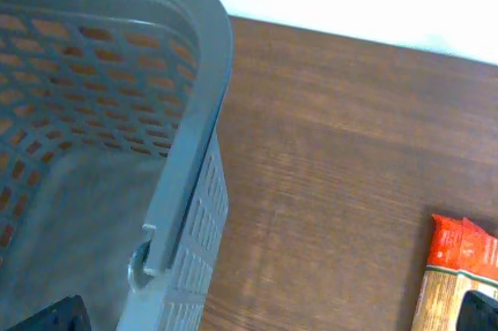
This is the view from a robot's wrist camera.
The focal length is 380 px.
How much should the claw move across and up or down to aim at the grey perforated basket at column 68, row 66?
Move 17.3cm left and 2.2cm up.
